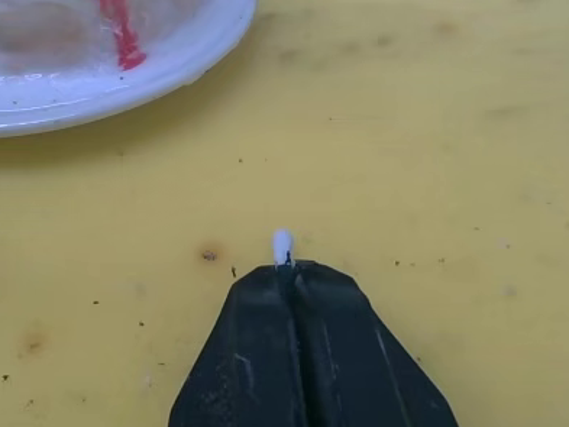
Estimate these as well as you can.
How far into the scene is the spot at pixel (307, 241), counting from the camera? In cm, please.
It's 12 centimetres away.

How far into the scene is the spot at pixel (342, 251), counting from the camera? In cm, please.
It's 11 centimetres away.

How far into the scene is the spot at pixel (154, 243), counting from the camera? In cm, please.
It's 11 centimetres away.

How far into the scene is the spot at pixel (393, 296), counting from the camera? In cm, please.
It's 11 centimetres away.

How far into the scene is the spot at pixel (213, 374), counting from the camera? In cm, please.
It's 7 centimetres away.

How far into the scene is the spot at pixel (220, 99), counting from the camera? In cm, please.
It's 15 centimetres away.

